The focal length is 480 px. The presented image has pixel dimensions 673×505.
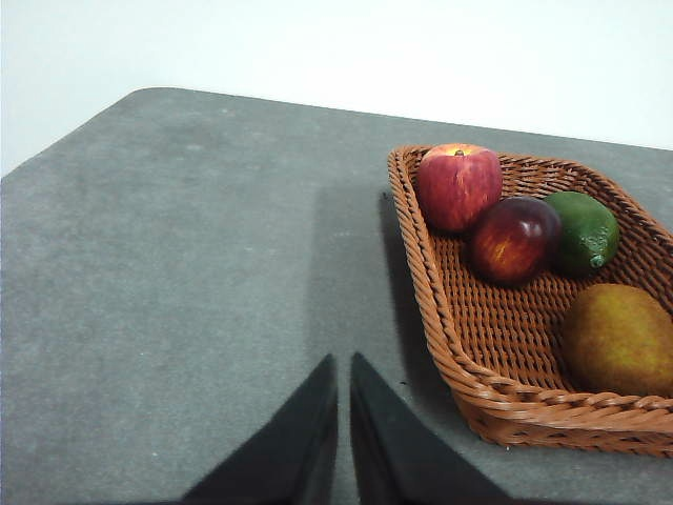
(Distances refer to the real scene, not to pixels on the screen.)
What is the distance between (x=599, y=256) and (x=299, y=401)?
308mm

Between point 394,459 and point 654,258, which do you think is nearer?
point 394,459

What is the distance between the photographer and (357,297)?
333mm

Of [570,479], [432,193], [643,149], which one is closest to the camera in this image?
[570,479]

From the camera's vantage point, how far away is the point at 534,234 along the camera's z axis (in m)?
0.320

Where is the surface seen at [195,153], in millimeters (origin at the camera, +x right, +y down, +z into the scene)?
(-159, -106, 508)

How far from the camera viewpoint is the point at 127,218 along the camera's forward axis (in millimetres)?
384

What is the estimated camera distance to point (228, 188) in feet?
1.473

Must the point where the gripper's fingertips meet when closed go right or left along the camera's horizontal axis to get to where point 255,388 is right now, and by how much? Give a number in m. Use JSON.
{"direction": "left", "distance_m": 0.049}

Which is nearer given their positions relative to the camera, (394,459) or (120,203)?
(394,459)

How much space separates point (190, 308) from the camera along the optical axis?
304mm

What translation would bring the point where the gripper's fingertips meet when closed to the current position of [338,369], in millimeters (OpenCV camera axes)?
(-5, 37, 151)

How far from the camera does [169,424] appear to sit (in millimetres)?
233

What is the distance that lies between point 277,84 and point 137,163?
286 mm

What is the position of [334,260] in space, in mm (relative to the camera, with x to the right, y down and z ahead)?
(-8, 6, 370)

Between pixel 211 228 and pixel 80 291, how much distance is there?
0.110 m

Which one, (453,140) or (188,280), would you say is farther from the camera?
(453,140)

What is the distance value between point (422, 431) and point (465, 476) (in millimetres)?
13

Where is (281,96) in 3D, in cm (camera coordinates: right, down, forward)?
(-9.2, -22.8, 69.5)

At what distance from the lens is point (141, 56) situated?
25.86 inches

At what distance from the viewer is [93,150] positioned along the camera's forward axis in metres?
0.483

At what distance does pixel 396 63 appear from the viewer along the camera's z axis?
0.671 m

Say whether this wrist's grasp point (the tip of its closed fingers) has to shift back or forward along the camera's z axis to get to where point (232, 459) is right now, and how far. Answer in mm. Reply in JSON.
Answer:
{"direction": "back", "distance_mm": 46}

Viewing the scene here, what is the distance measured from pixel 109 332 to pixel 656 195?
598 mm

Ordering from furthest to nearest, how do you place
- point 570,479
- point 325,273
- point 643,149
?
point 643,149 > point 325,273 > point 570,479

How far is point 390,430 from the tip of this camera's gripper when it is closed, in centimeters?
3.9

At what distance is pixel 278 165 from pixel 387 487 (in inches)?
18.08
